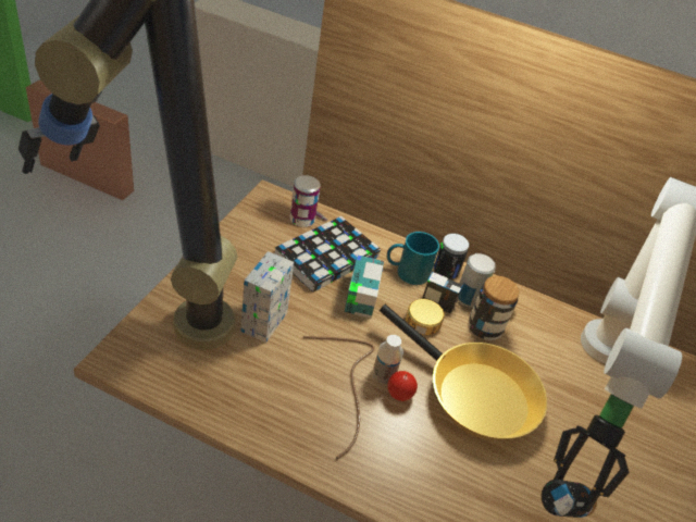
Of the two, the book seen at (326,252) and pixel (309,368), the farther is the book seen at (326,252).
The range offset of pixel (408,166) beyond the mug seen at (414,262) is 0.41 m.
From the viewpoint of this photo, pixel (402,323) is 1.48 m away.
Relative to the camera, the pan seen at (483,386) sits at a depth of 1.47 m.
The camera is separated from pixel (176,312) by 1.45 m.
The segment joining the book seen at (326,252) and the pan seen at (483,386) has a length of 0.49 m.
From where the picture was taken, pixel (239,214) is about 1.76 m away.
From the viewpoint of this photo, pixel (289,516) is 2.17 m away.
